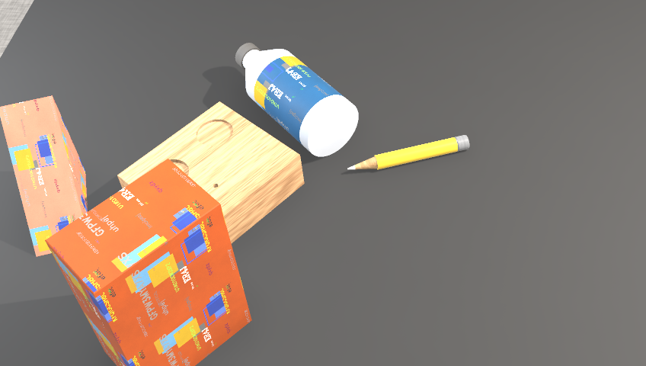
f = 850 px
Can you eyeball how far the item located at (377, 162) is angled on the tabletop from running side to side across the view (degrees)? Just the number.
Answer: 13
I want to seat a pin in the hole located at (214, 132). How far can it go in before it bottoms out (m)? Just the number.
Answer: 0.003
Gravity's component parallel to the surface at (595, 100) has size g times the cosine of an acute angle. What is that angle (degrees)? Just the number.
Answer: 90
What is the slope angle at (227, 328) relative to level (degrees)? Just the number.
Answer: 90
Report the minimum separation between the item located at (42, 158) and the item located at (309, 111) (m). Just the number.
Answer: 0.199
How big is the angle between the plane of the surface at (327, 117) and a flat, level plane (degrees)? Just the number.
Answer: 90
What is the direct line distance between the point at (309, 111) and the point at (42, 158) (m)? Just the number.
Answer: 0.279
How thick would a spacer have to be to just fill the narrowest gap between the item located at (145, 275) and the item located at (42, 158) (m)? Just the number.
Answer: 0.122
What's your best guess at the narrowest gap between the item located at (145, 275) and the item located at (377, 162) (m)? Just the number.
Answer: 0.191
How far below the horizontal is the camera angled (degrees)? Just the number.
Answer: 48
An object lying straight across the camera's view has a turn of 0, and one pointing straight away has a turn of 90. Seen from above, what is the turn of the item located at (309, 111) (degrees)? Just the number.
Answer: 53
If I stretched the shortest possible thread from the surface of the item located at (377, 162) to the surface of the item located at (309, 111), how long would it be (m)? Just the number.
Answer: 0.034
